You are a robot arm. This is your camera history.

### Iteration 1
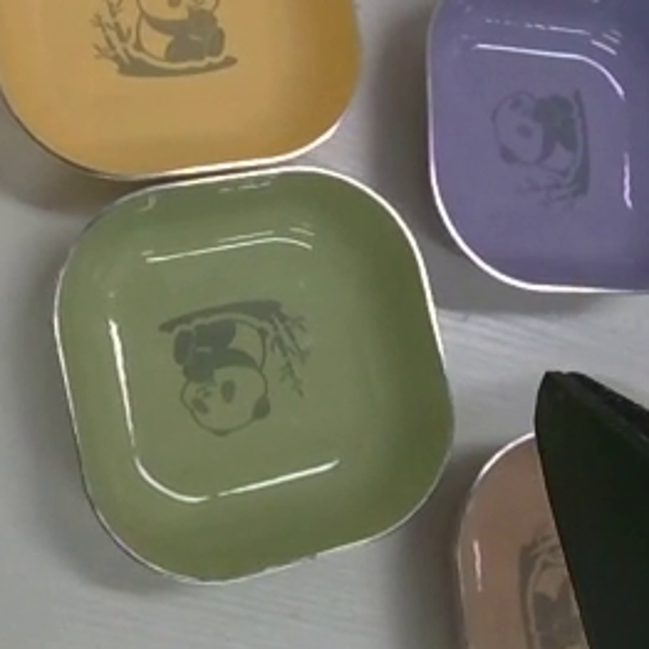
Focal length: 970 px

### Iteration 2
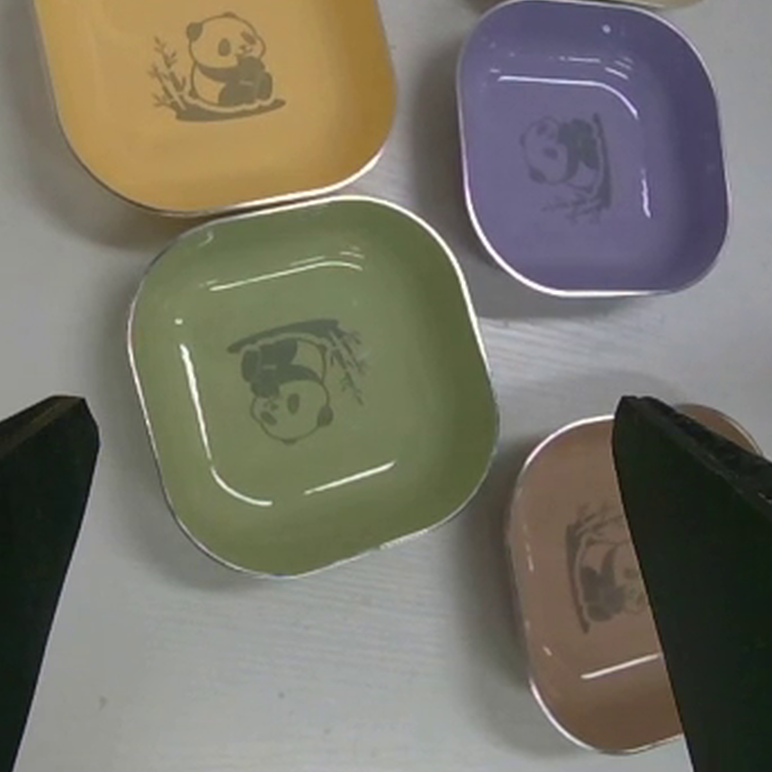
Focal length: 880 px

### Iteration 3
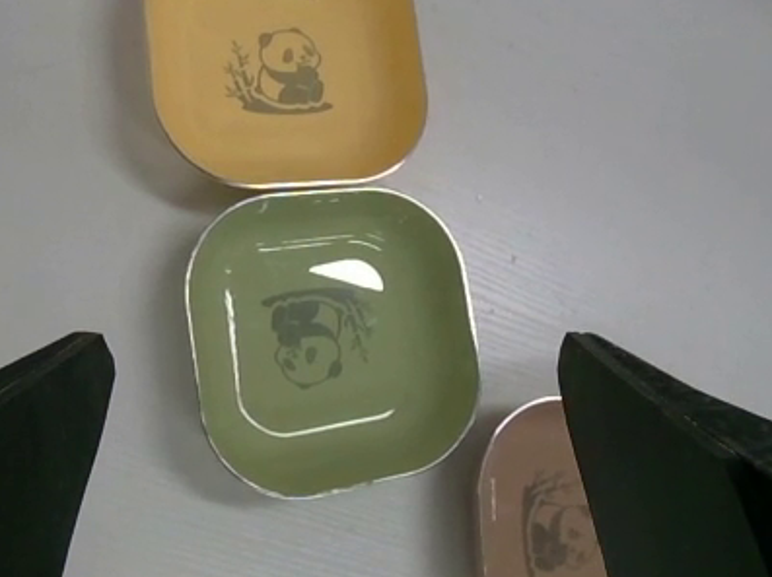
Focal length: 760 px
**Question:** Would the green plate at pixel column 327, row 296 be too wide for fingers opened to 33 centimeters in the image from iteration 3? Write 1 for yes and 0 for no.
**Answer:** 0

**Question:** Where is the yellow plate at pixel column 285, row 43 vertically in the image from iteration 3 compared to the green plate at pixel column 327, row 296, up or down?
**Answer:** up

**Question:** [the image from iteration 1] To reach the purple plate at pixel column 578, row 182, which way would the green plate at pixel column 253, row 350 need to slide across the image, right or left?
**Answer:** right

